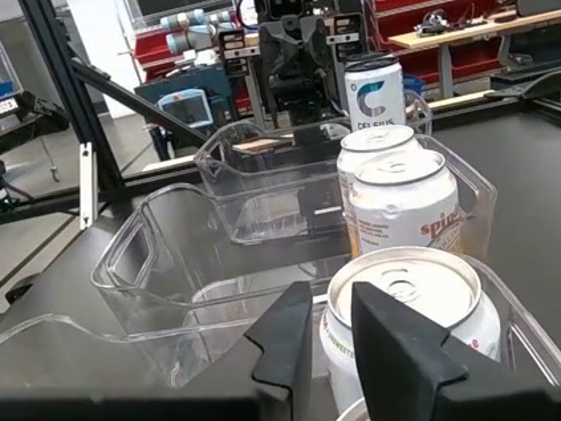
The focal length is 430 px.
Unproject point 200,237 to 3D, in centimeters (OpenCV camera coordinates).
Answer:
(-7.9, 2.7, 43.2)

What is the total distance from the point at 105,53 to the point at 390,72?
4.306 meters

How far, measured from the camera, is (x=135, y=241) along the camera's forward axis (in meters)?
0.338

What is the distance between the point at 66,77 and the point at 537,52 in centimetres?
250.2

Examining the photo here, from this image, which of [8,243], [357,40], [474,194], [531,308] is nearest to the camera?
[474,194]

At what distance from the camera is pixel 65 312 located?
444 millimetres

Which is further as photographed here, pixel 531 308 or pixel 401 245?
pixel 531 308

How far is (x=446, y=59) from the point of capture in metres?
2.257

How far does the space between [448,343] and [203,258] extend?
383 mm

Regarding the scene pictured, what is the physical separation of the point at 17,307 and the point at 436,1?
2830 millimetres

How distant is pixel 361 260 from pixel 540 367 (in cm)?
7.6

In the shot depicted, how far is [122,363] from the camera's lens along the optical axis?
0.271m

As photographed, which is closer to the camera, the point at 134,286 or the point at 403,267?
the point at 403,267

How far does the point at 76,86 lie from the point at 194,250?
420 millimetres

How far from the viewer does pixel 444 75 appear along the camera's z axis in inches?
90.48

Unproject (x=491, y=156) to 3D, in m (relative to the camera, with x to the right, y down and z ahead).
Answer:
(0.274, -0.071, 0.555)

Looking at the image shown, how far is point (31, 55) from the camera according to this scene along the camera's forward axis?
4.254m

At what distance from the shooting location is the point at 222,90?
2640 millimetres

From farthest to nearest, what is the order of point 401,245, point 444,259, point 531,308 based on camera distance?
point 531,308 > point 401,245 > point 444,259

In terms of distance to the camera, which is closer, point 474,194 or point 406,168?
point 406,168

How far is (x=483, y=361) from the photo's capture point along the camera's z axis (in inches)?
2.54

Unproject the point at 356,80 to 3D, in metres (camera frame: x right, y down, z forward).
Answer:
(0.074, -0.127, 0.425)

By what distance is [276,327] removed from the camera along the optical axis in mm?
77
